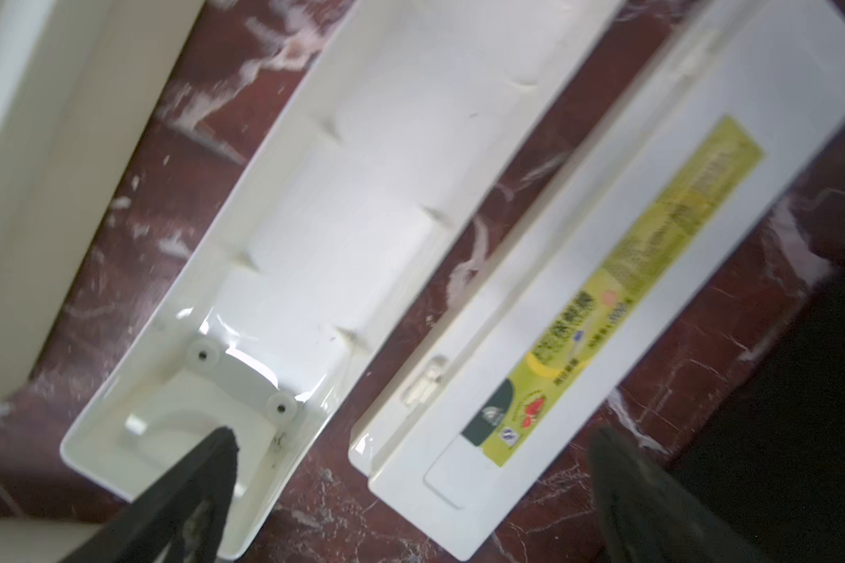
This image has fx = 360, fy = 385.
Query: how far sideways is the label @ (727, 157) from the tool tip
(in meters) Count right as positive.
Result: +0.165
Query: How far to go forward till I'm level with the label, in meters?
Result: 0.125
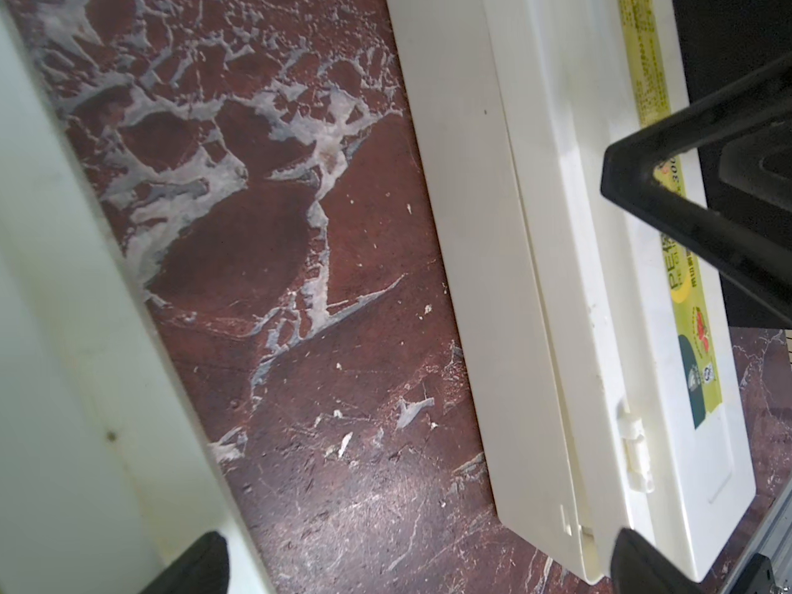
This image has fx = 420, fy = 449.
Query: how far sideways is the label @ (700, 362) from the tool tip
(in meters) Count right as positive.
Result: +0.124
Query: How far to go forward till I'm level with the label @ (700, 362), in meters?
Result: 0.092
